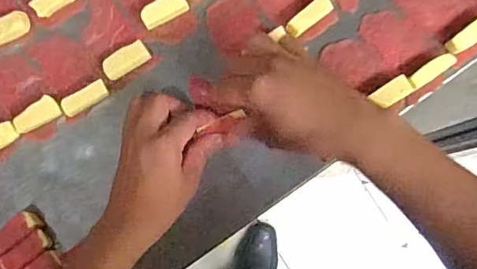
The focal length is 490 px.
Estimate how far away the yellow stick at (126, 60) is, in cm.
49.7
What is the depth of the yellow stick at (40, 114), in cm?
49.4
